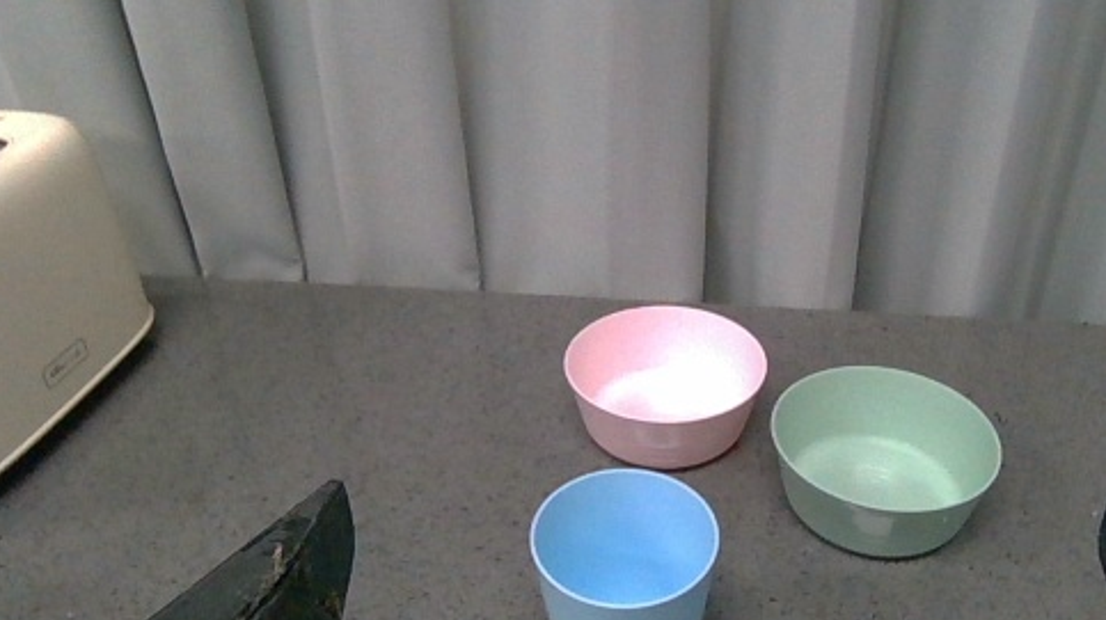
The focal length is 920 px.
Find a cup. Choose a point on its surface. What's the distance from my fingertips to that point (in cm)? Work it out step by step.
Where the fingertips would meet: pixel (704, 505), depth ≈ 10.0 cm
Cup: pixel (623, 541), depth ≈ 41.4 cm
Ahead = object depth - fingertip depth = 41.4 - 10.0 = 31.4 cm
Right of the fingertips ≈ -1.2 cm
Down from the fingertips ≈ 8.6 cm
Straight-line distance = √(ahead² + right² + down²) = √(31.4² + (-1.2)² + 8.6²) = 32.6 cm
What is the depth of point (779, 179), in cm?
64.6
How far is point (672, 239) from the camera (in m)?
0.668
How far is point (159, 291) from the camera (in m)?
0.698
